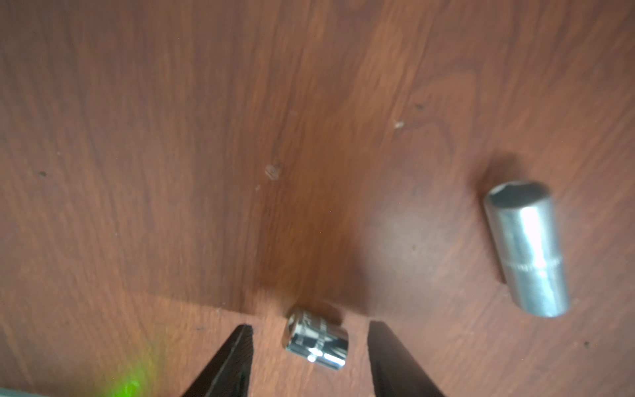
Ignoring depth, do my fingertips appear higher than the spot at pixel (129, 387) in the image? yes
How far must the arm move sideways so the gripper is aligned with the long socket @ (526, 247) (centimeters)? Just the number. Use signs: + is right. 7.1
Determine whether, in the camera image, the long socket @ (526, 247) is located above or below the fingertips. above
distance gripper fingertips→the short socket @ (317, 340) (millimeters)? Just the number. 5
